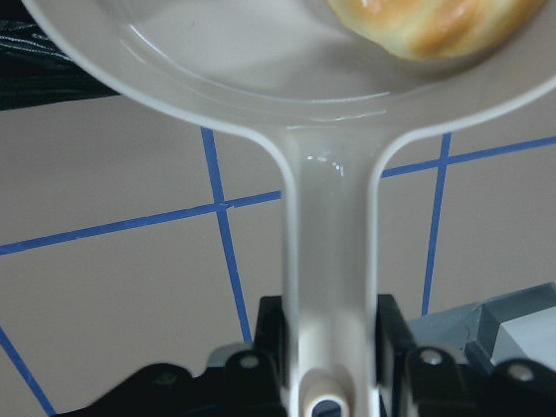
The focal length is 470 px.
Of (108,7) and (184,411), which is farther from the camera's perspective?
(108,7)

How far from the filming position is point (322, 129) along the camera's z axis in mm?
151

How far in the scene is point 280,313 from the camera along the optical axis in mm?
143

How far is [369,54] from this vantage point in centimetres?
19.7

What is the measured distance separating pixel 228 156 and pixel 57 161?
0.462 feet

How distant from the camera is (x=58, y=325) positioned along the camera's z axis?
48.1 cm

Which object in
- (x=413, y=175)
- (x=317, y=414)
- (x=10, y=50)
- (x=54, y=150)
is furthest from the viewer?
(x=413, y=175)

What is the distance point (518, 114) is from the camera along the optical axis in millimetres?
474

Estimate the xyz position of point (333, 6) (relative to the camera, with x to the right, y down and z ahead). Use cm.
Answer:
(2.3, -8.3, 19.1)

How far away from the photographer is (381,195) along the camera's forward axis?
49.3 centimetres

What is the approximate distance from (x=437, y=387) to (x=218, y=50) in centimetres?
15.3

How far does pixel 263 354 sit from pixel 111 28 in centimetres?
13.6

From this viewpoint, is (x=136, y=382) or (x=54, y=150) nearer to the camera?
(x=136, y=382)

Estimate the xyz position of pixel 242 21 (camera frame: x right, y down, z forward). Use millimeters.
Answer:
(-15, -79, 196)

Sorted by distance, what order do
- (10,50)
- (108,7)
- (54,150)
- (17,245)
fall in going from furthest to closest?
1. (17,245)
2. (54,150)
3. (10,50)
4. (108,7)

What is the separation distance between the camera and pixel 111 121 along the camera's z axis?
1.250 feet

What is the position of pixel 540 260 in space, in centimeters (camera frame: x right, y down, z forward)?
(35.8, 7.1, 62.1)

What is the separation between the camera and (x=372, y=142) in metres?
0.145

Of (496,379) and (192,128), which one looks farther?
(192,128)

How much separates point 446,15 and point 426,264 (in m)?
0.427

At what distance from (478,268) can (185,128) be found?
42.0 cm

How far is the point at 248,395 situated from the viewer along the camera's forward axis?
0.089 metres

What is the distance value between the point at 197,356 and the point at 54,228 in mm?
232
